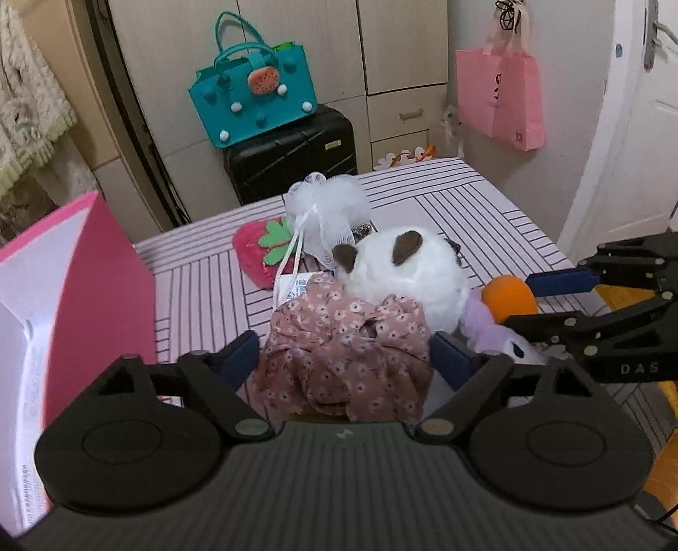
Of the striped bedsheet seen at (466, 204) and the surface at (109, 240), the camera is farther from the striped bedsheet seen at (466, 204).
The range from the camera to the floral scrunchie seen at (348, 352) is 13.2 cm.
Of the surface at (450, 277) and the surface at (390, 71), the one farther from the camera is the surface at (390, 71).
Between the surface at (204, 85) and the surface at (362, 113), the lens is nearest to the surface at (204, 85).
